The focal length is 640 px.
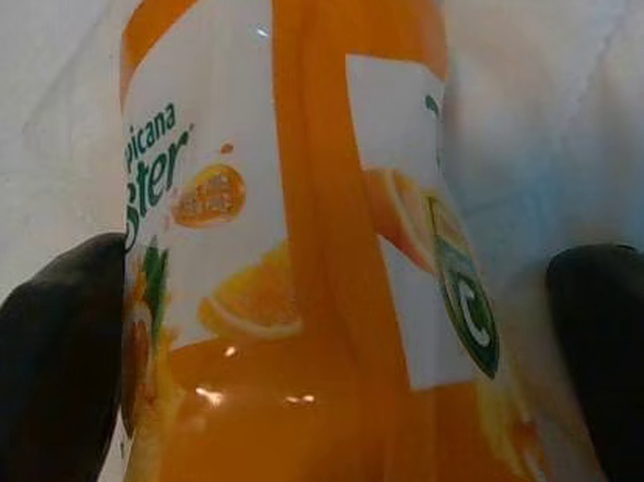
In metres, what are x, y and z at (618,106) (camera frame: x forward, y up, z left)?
(0.098, 0.021, -0.046)

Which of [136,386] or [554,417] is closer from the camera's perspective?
[136,386]

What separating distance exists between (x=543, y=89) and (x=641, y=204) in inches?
0.93

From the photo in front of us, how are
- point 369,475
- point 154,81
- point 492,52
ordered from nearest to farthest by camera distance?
1. point 369,475
2. point 154,81
3. point 492,52

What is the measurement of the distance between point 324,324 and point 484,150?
5.3 cm

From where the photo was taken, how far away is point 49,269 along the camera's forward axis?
8.6 centimetres

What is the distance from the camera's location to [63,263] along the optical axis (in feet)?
0.287

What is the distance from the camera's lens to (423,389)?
67mm

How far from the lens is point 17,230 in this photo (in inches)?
5.31

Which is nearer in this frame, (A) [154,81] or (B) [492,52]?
(A) [154,81]

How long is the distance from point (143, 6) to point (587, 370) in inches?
3.19

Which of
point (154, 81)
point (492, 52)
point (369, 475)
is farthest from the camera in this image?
point (492, 52)

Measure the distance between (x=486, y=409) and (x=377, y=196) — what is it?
2.6cm

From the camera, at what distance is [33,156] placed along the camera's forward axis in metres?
0.134

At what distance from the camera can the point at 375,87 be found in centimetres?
7.7

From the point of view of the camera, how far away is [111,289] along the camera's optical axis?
8.5 centimetres

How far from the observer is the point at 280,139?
0.241 feet

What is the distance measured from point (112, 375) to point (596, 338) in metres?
0.064

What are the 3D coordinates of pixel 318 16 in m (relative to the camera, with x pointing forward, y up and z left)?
(0.078, 0.028, 0.000)

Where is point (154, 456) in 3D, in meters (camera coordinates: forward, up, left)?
(0.066, -0.022, 0.017)

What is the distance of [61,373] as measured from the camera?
7.2cm

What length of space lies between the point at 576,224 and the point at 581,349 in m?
0.023

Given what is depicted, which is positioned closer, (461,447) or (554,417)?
(461,447)
